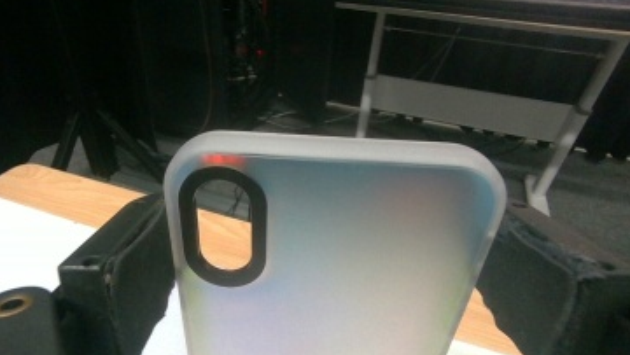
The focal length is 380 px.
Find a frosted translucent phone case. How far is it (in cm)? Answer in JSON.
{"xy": [326, 329], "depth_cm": 8.8}
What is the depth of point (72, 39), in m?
1.27
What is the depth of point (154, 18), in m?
1.30
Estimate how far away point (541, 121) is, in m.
1.43
